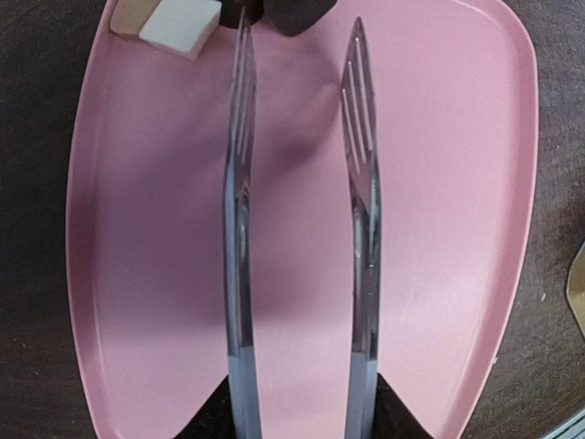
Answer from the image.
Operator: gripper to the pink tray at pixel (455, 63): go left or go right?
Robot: right
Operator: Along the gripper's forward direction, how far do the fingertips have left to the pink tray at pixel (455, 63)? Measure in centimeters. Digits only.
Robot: 8.5
